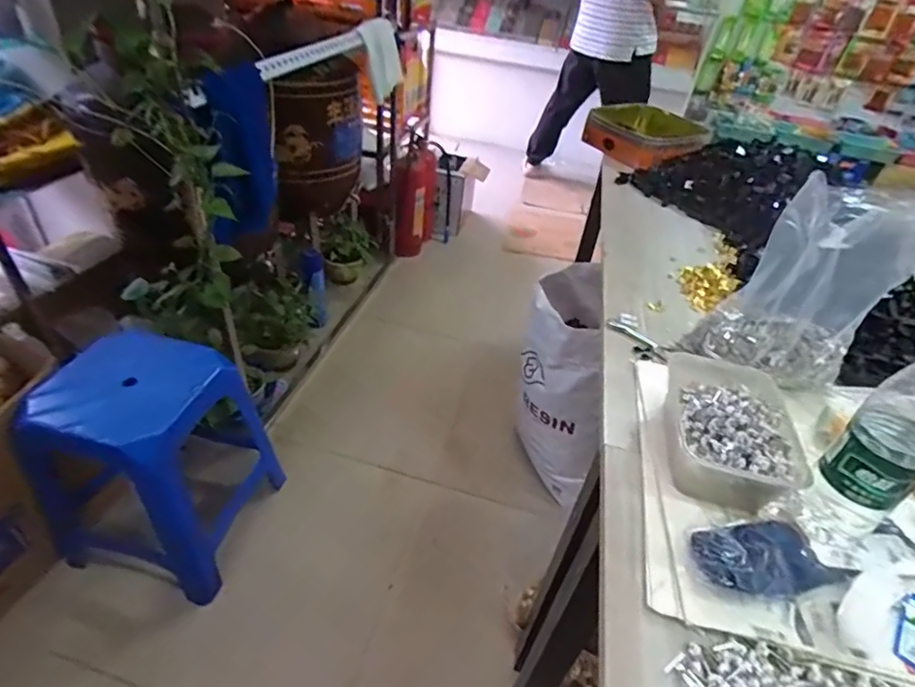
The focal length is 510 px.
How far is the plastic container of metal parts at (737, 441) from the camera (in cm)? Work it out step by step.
Endpoints: (737, 364), (737, 510)
Real size ≈ 15.3 cm
Apparent size = 510 − 364 = 146 px
Depth = focal length × real size / apparent size = 510 × 15.3 / 146 = 53.4 cm
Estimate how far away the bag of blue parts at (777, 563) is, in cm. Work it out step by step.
Endpoints: (700, 571), (845, 572)
Real size ≈ 12.6 cm
Apparent size = √((845 − 700)² + (572 − 571)²) = 145 px
Depth = focal length × real size / apparent size = 510 × 12.6 / 145 = 44.3 cm
